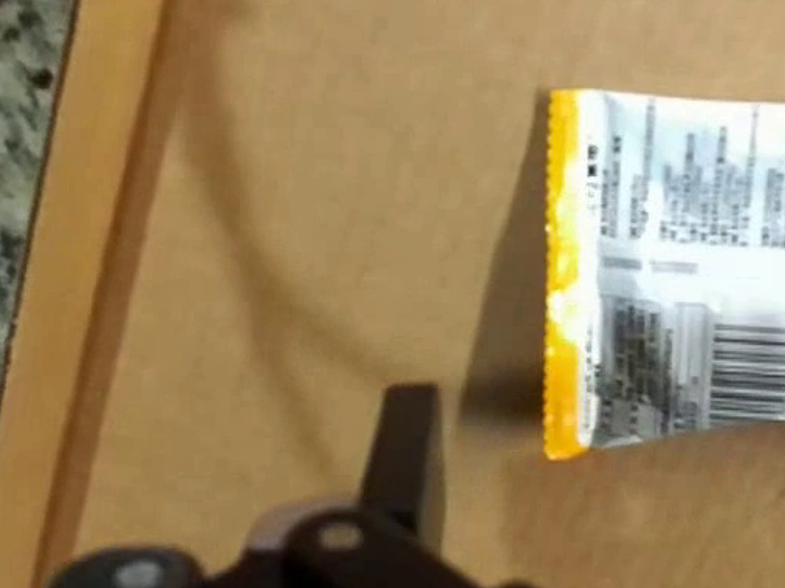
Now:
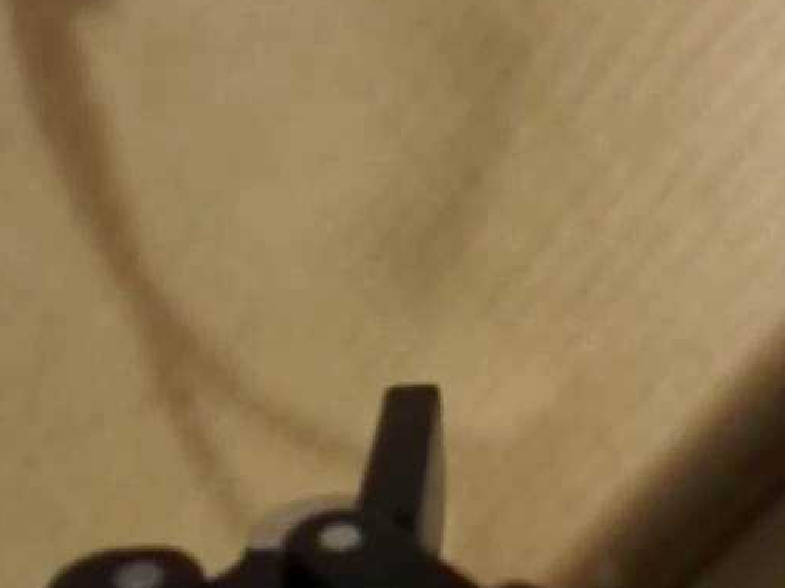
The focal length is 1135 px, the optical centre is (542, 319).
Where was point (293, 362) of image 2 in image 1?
out of view
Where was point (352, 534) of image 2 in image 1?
on the gripper
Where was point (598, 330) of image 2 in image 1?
out of view
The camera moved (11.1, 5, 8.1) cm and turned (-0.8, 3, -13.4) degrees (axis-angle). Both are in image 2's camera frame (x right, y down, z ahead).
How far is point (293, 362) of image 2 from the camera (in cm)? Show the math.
Same point in image 1: out of view, so can't triangulate
Depth ≈ 24.2 cm
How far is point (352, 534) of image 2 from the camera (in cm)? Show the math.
Same point in image 1: it moves with the camera, so can't triangulate
Depth ≈ 11.5 cm
